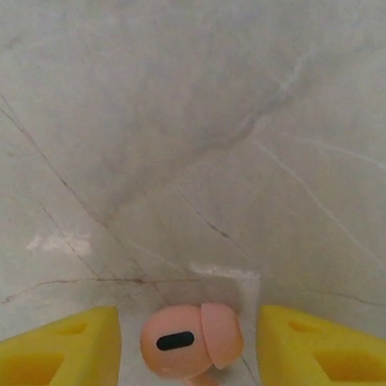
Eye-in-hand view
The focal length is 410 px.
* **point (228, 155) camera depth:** 8.1 cm.
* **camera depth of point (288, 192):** 8.3 cm.
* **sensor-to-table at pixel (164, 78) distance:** 7.7 cm.
